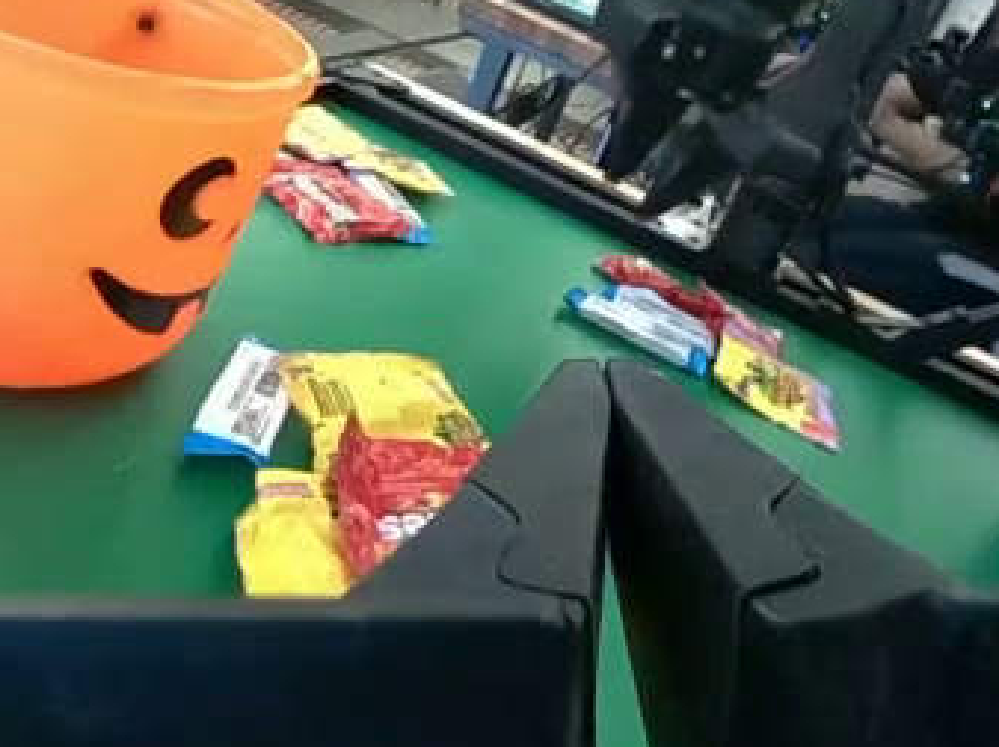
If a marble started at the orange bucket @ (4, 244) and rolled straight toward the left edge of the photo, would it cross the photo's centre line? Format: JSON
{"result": "no"}
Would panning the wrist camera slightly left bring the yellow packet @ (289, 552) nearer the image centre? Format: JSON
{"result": "yes"}
